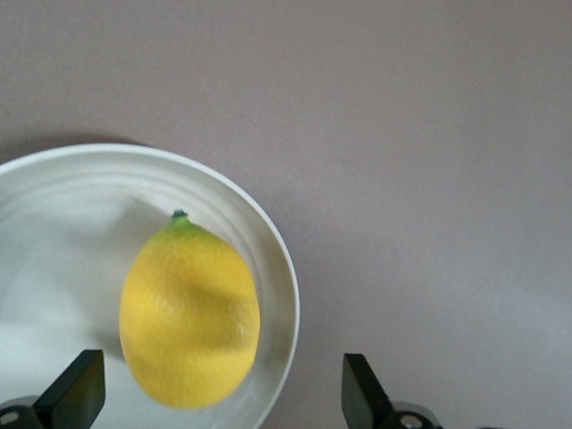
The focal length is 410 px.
For alignment with the small yellow lemon, is a left correction of the hand required? True or false?
Answer: True.
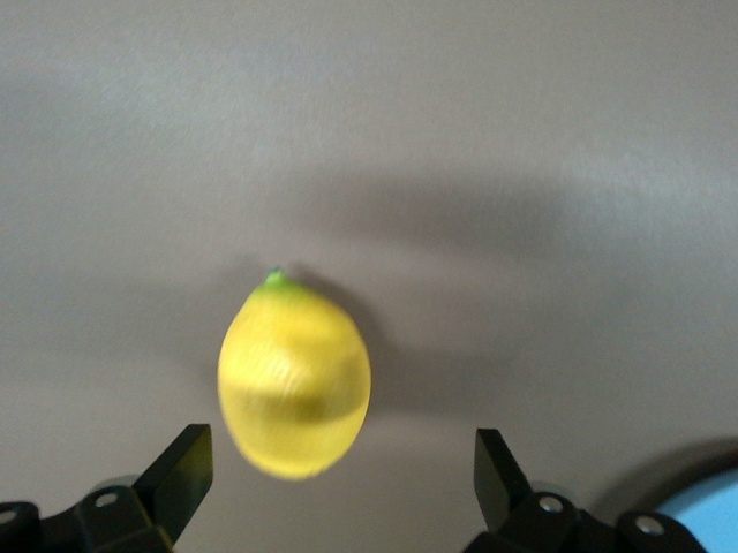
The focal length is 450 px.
For alignment with the blue plate at column 709, row 517, is a left correction of the hand required? True or false?
Answer: False.
